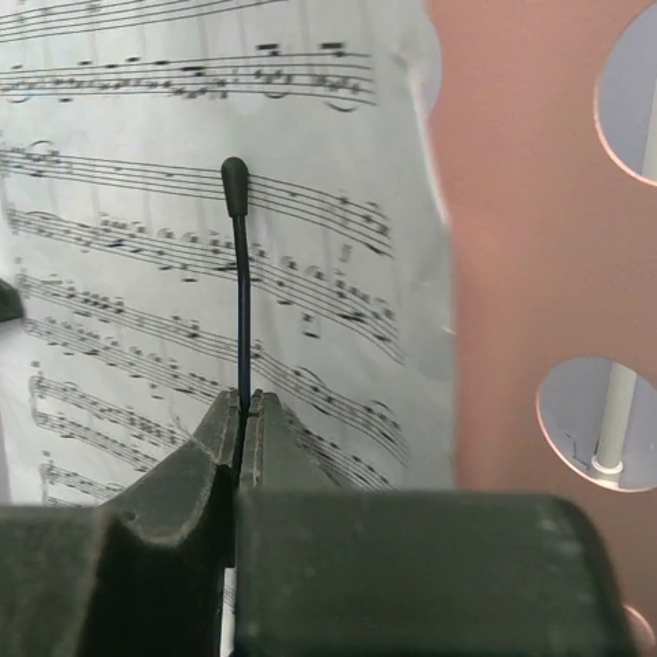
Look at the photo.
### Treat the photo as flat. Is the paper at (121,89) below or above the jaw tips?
Above.

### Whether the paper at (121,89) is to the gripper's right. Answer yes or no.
No.

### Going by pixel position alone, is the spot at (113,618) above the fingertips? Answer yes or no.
No.

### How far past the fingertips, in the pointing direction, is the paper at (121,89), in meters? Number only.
0.074

